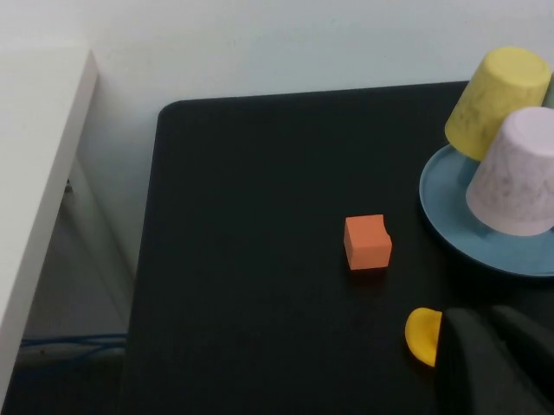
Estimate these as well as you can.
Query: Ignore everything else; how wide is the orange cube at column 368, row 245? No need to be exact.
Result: 48 mm
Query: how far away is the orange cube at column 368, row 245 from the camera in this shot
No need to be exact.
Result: 532 mm
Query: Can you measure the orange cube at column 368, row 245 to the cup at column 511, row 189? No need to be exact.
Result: 142 mm
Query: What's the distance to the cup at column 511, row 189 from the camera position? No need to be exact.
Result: 468 mm
